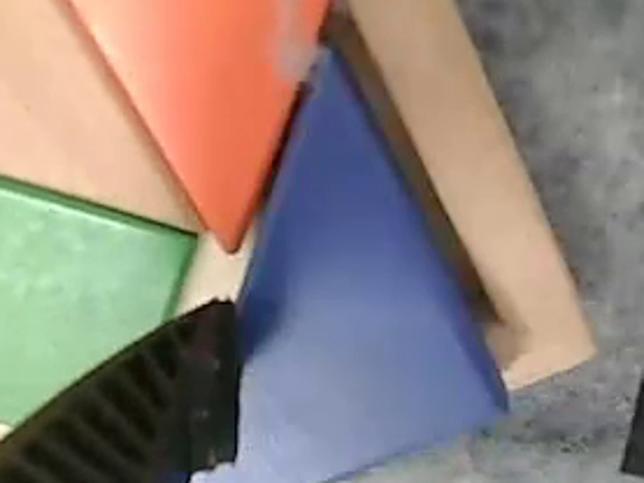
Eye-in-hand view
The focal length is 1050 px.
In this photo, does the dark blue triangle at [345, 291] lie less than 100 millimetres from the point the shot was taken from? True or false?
false
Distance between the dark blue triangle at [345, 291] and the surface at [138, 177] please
27 millimetres
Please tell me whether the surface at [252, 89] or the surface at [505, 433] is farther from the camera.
the surface at [505, 433]
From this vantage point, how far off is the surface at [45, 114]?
118 millimetres
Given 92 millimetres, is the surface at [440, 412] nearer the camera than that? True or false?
false
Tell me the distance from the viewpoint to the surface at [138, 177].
122 millimetres
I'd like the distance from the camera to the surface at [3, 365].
135 millimetres
